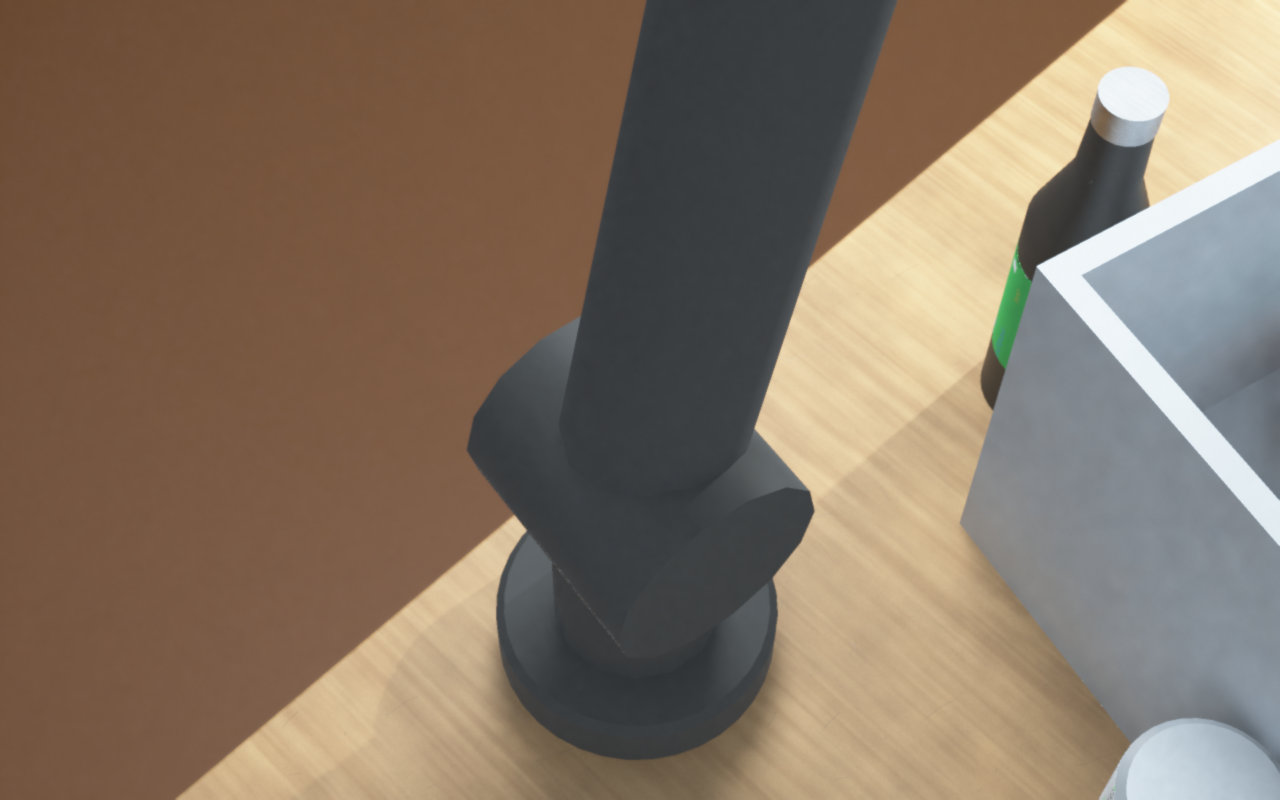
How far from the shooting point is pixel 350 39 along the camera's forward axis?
2.288 m

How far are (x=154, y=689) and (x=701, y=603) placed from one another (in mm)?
1145

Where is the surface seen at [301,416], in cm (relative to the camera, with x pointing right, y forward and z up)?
(-33.9, 202.3, -1.7)

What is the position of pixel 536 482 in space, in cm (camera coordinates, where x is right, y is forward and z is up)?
(-4.2, 82.1, -3.4)

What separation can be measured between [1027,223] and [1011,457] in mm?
109

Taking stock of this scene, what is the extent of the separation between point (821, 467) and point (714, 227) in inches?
14.72

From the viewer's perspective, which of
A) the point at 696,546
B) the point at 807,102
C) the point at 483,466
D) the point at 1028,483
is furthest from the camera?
the point at 1028,483

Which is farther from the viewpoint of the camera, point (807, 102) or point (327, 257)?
point (327, 257)

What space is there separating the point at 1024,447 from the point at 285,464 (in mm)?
1204

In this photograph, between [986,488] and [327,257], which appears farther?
[327,257]

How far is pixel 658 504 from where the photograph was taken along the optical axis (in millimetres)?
791

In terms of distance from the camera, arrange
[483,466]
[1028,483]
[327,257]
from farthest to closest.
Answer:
[327,257]
[1028,483]
[483,466]

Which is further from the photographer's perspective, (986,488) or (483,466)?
(986,488)

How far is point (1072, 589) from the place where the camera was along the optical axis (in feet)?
3.058

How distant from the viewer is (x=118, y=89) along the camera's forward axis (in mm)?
2246

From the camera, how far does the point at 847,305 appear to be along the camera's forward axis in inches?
42.58

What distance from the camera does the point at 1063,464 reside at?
884mm

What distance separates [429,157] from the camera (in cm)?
219.9

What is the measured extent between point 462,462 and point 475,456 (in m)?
1.150

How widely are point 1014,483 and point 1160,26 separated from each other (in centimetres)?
38.6

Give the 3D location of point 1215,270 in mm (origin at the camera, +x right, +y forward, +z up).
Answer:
(257, 901, 58)

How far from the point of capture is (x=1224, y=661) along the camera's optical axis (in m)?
0.836

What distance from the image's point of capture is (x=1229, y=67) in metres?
1.173
